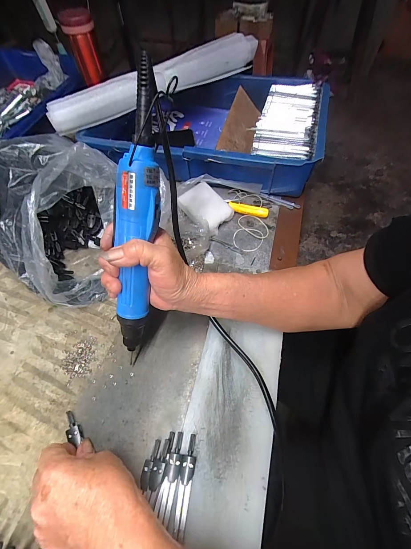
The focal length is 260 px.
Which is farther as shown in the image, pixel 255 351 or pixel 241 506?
pixel 255 351

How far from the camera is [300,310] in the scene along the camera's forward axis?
28.5 cm

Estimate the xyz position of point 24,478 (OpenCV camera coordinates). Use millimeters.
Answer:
(-189, 213, 268)

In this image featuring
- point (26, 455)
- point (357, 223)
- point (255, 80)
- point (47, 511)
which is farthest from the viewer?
point (357, 223)

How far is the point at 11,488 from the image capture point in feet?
0.865

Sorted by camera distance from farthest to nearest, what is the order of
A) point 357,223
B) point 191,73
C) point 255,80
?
point 357,223, point 255,80, point 191,73

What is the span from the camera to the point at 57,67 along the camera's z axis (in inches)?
21.50

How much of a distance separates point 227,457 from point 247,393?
6.4 centimetres

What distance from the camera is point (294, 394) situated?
39.2 cm

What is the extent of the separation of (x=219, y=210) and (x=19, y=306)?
33.2cm

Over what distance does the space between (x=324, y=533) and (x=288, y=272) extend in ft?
1.006

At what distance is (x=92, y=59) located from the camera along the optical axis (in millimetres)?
497

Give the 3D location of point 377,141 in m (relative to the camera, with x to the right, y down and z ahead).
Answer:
(0.924, -0.709, 1.375)

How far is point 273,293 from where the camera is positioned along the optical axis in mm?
284

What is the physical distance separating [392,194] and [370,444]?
1.302m

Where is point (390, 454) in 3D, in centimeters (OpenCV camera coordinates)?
(14.4, 14.0, 20.0)

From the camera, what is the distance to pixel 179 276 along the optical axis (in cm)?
24.8

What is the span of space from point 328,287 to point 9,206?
16.62 inches

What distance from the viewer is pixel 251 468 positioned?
10.01 inches

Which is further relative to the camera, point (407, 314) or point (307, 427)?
point (307, 427)

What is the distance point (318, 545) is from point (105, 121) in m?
0.680

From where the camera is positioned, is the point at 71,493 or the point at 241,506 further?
the point at 241,506

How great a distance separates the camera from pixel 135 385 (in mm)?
308
